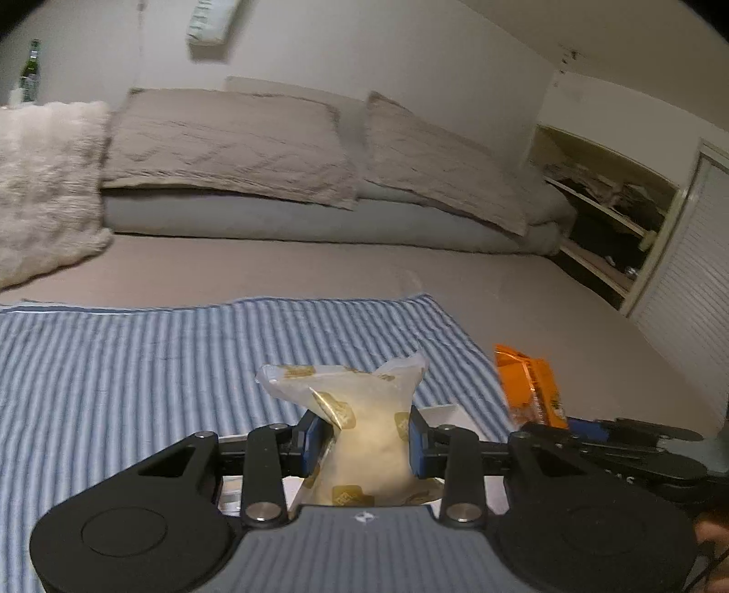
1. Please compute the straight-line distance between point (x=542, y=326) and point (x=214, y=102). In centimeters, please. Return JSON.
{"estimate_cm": 113.6}
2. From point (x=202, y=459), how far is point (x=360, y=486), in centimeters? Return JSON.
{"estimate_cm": 5.5}
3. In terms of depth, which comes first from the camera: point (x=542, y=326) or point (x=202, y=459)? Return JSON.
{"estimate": "point (x=202, y=459)"}
